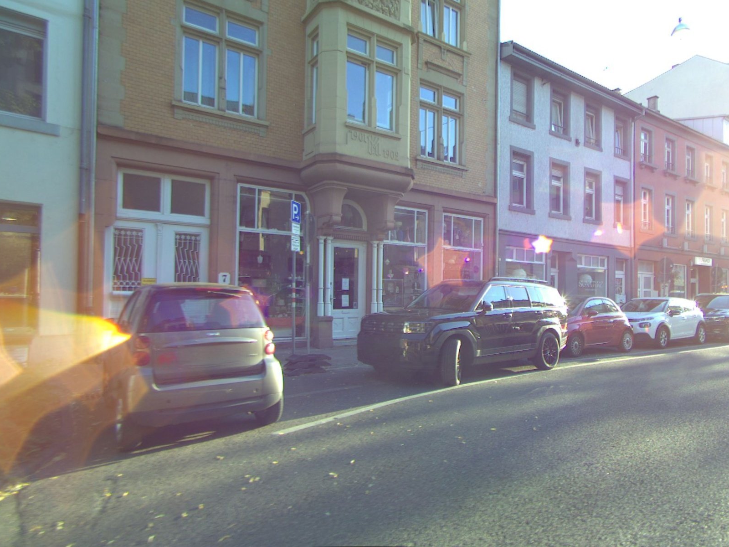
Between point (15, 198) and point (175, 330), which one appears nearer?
point (175, 330)

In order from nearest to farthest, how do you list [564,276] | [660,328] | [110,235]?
1. [110,235]
2. [660,328]
3. [564,276]

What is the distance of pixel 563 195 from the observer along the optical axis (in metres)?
18.0

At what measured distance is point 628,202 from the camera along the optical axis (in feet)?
67.6

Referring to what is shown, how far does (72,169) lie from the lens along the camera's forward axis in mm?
8855

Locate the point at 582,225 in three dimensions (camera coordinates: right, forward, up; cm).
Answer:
(910, 1862, 193)

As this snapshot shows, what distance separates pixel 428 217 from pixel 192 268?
7009 millimetres

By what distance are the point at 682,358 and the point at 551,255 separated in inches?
345

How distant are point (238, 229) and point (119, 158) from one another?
293 centimetres

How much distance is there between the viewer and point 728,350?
1166 centimetres

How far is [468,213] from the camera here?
15076 millimetres

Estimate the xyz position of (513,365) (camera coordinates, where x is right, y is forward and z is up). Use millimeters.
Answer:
(3004, 8971, -1777)

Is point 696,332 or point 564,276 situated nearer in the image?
point 696,332

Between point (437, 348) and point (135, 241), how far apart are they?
267 inches

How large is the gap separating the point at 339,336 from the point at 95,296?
221 inches

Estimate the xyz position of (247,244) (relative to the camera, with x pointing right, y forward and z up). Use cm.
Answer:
(-554, 2133, 132)

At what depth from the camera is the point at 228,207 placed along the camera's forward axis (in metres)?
10.5

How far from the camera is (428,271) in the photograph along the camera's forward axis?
13949 millimetres

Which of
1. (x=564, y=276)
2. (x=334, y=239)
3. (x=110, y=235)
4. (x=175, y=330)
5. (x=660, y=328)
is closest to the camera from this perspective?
(x=175, y=330)

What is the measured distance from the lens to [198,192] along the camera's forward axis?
11.3 m

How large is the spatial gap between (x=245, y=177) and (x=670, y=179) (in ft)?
74.2

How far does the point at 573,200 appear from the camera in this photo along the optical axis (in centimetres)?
1826

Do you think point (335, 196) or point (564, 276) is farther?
point (564, 276)
